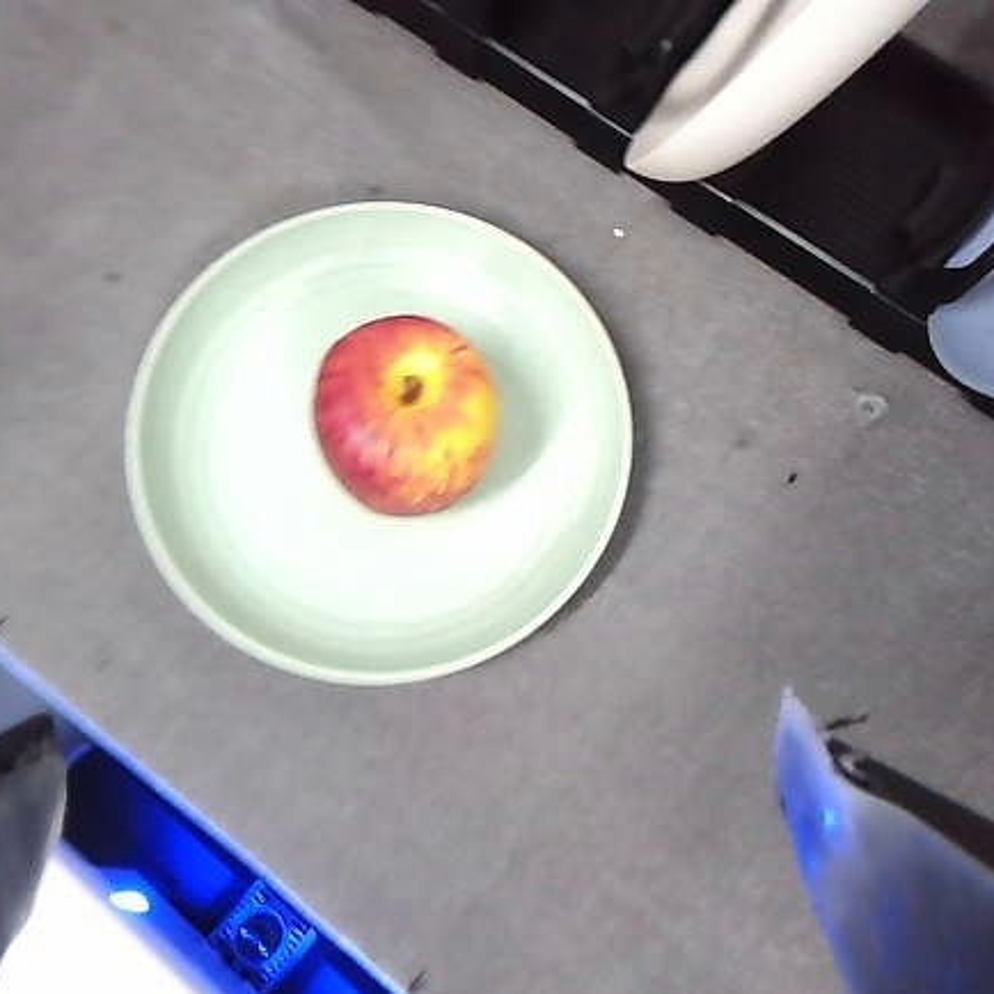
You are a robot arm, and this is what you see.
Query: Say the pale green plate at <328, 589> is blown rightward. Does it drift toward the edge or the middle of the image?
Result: the middle
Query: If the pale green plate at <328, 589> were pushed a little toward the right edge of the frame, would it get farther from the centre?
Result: no
